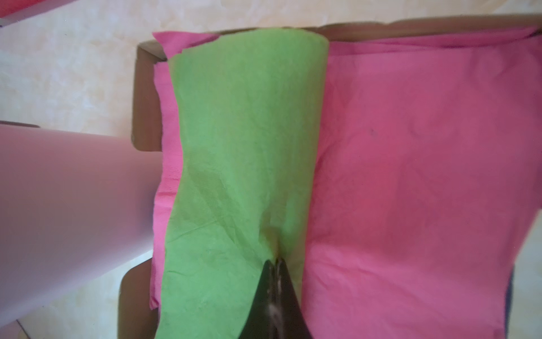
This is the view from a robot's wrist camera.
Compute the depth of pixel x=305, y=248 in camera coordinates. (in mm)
~104 millimetres.
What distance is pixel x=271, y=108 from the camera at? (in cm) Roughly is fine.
~9 centimetres.
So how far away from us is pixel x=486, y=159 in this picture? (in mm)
~79 millimetres.
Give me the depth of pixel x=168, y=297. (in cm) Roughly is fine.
~12 centimetres.
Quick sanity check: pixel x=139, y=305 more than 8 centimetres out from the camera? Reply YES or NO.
YES.
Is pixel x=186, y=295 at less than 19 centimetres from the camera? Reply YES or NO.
YES.
